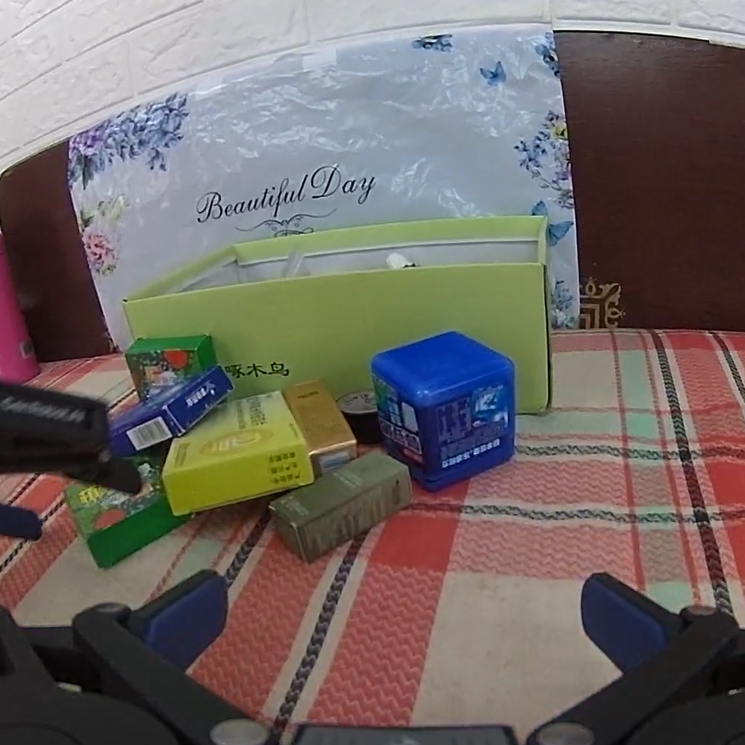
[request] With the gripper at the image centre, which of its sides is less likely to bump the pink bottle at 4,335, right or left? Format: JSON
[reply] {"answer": "right"}
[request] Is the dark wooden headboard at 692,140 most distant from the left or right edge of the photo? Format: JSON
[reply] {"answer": "left"}
